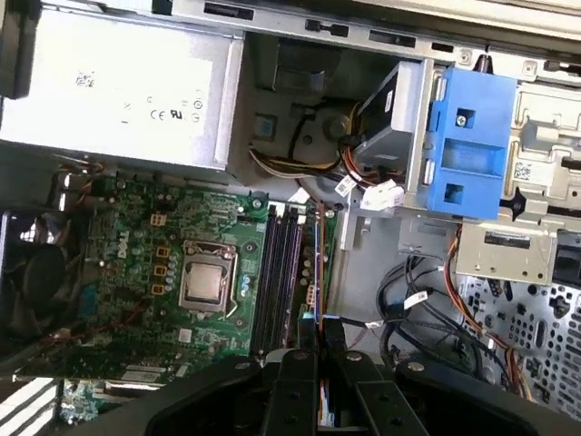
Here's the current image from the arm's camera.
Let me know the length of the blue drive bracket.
8 cm
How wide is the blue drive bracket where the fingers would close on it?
5 cm
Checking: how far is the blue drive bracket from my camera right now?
20 cm
